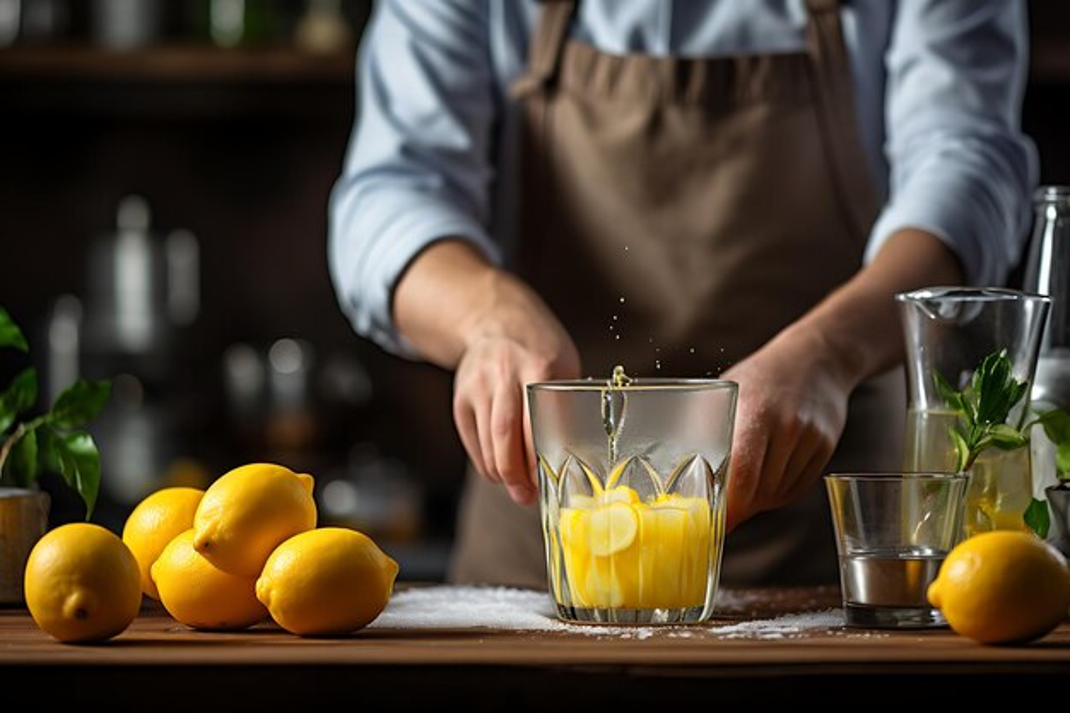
the glass pitcher camera depth (feet) = 5.6
the surface at (778, 568) camera depth (feet) = 7.5
the yellow lemon seen at (327, 582) camera depth (feet) = 5.1
